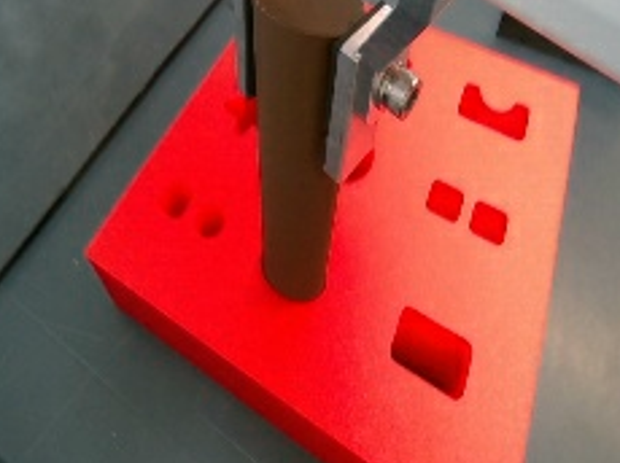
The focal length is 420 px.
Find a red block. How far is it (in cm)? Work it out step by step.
Pixel: (208, 254)
Edges: (101, 230), (545, 301)
Apparent span = sqrt((545 - 101)^2 + (301 - 230)^2) = 450 px
True span: about 24.1 cm
Depth = focal length * true span / apparent span = 420 * 24.1 / 450 = 22.5 cm
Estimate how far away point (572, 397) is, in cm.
23.9
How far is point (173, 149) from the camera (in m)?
0.27
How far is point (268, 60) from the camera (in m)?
0.13
